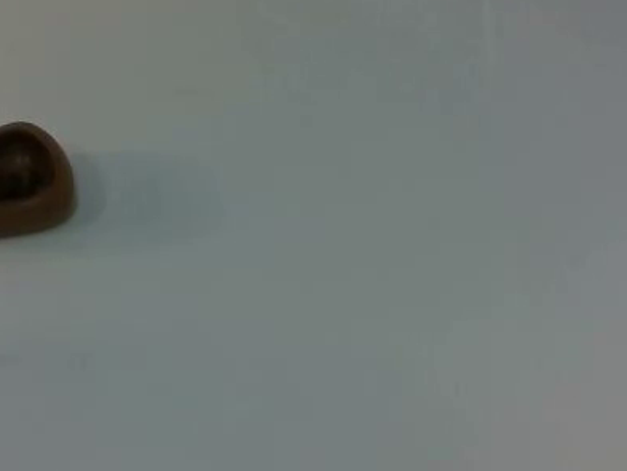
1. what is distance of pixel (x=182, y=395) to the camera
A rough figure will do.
46 cm
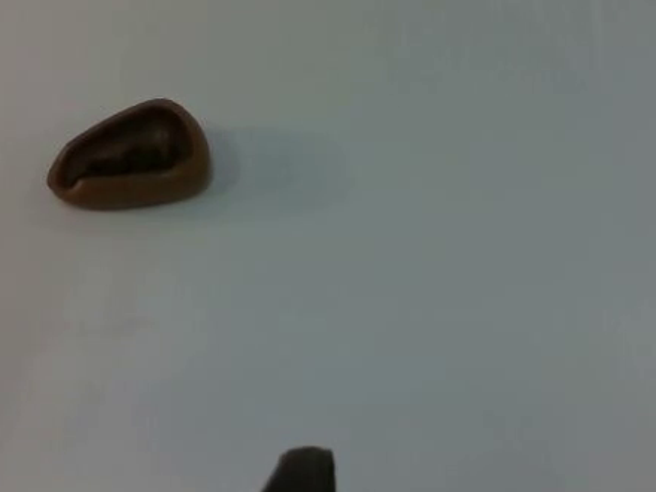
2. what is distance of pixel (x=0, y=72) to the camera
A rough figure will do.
65 cm
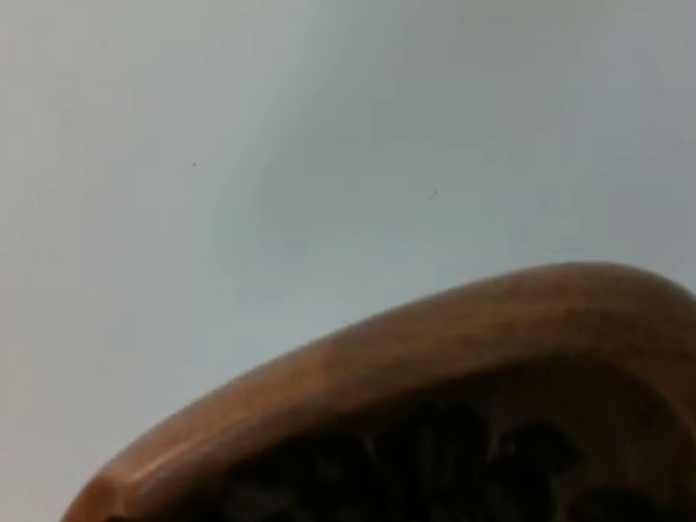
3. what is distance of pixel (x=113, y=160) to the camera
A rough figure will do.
36 cm
